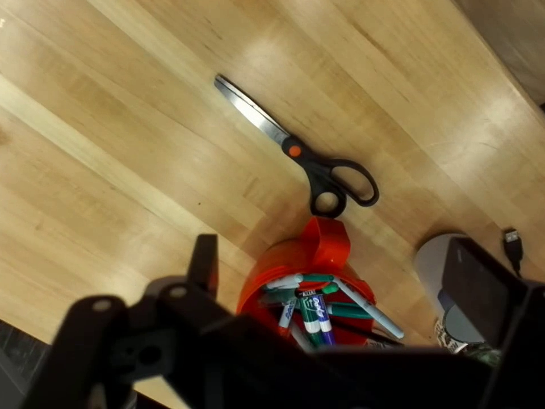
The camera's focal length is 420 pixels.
How far apart, point to point, are the spot at <196, 61> and the purple marker @ <323, 321> in m?
0.283
distance camera the purple marker @ <323, 321>
In m, please.
0.432
What's the camera's distance to the spot at <235, 247> in m?
0.470
distance camera the spot at <424, 256>
In m, please.
0.457
